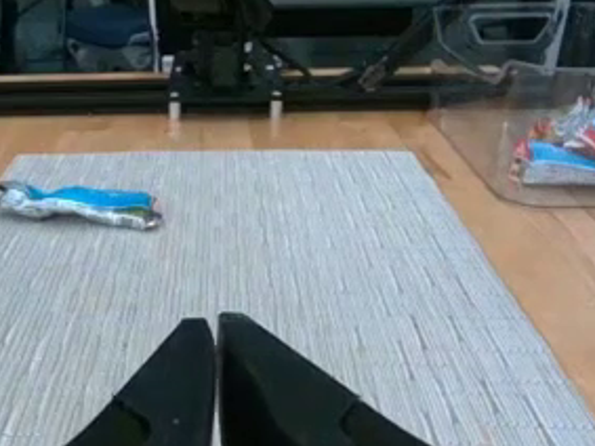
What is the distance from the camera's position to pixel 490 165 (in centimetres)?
58.0

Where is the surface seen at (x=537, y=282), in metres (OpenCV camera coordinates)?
(0.141, 0.037, 0.452)

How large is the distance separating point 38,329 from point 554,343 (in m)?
0.278

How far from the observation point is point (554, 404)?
34.6 cm

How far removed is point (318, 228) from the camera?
49.6cm

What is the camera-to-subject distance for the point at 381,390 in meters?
0.344

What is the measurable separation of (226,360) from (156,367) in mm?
10

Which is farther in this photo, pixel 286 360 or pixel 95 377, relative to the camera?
pixel 95 377

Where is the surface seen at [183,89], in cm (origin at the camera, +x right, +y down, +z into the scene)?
(-12.4, -14.5, 73.0)

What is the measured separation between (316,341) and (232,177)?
0.761ft

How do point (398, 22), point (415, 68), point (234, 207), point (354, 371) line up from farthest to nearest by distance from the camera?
point (398, 22)
point (415, 68)
point (234, 207)
point (354, 371)

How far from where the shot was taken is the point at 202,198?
530 mm

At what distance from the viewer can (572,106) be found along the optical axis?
54.3cm

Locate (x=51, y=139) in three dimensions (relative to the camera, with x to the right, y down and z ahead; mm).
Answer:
(-242, -82, 639)

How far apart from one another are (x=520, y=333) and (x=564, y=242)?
127 millimetres

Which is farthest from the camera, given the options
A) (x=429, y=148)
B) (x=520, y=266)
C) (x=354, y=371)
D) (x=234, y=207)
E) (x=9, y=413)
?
(x=429, y=148)

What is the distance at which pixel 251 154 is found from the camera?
2.038 feet

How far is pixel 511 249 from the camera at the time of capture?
1.609 ft

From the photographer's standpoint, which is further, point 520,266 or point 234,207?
point 234,207

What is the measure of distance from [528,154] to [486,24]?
17.6cm

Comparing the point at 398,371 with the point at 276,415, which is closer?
the point at 276,415

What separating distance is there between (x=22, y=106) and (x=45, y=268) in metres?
0.381

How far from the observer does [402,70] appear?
0.783m
